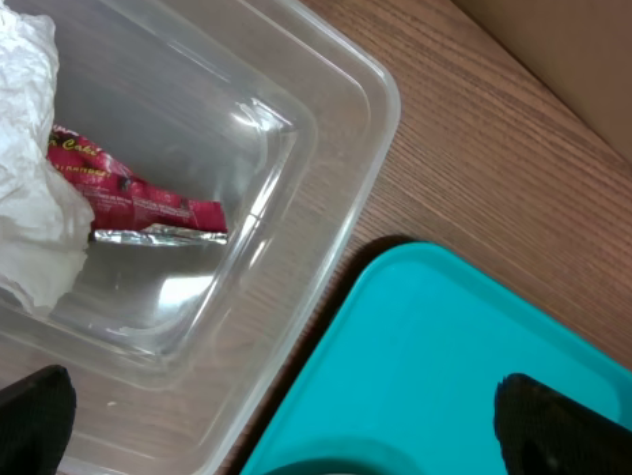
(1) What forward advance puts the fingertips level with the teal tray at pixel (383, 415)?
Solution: about 154 mm
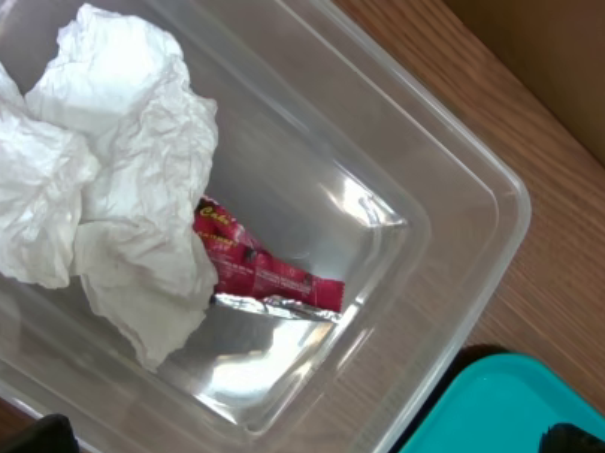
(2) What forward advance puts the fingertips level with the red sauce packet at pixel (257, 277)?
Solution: about 158 mm
